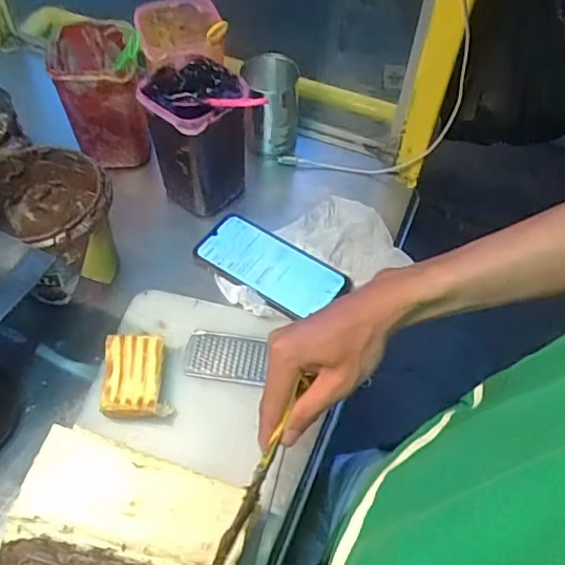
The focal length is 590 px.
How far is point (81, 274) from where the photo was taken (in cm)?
60.6

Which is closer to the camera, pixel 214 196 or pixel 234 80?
pixel 234 80

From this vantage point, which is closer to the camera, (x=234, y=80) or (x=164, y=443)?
(x=164, y=443)

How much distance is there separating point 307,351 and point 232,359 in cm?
18.7

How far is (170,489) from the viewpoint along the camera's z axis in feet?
1.577

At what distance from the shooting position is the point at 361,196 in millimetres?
776

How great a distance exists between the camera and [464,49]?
601 millimetres

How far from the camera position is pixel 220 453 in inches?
21.64

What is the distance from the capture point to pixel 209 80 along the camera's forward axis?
648mm

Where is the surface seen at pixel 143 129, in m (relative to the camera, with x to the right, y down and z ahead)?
(-0.167, -0.183, 0.709)

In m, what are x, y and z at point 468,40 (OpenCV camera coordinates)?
(0.186, -0.241, 0.588)

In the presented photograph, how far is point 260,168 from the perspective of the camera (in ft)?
2.537

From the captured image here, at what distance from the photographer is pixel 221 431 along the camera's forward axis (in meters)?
0.559

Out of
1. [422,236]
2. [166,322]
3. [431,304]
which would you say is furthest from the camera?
[422,236]

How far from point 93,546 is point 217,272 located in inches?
11.98

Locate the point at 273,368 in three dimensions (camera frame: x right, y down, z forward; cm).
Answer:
(-0.6, 6.2, 42.8)

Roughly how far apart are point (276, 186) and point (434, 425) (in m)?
0.390

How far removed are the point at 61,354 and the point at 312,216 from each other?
1.042 ft

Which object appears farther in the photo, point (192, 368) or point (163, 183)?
point (163, 183)

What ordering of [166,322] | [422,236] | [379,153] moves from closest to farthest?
[166,322] → [379,153] → [422,236]

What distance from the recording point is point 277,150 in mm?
772

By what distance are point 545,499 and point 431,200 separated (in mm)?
1484

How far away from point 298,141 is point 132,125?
8.59 inches
